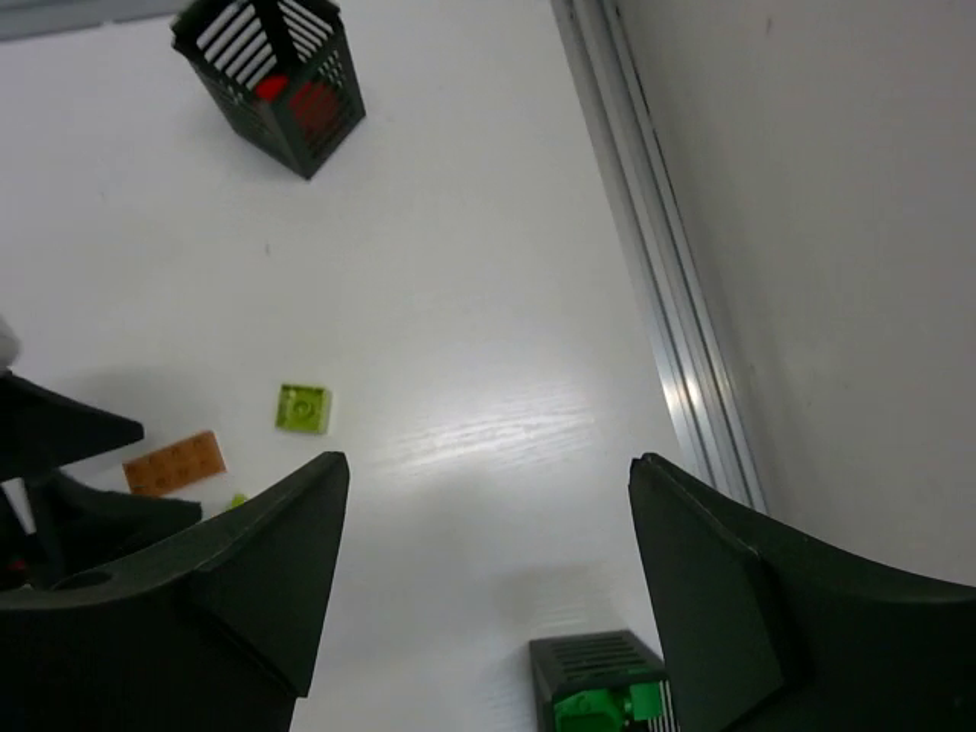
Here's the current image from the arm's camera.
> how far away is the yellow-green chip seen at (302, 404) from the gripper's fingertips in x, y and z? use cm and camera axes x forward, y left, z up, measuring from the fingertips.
(28.3, 13.9, -0.1)
